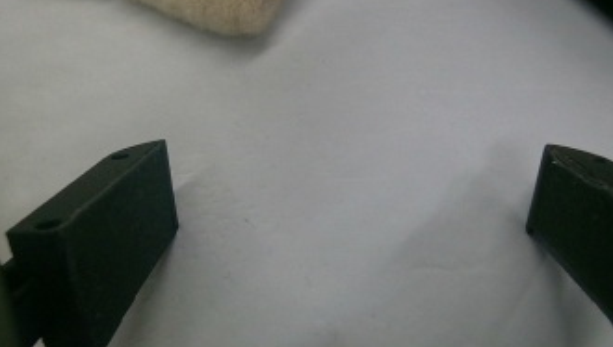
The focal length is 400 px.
(1) Is it the case that the surface at (244,323) is closer to the camera than the surface at (311,97)? Write 1 for yes and 0 for no.
Solution: 1
(2) Would you say the surface at (595,56) sits under 0.3 m away from the camera? Write 1 for yes and 0 for no.
Solution: 1
(3) Which is nearest the camera out of the surface at (188,123) and the surface at (344,333)?
Solution: the surface at (344,333)
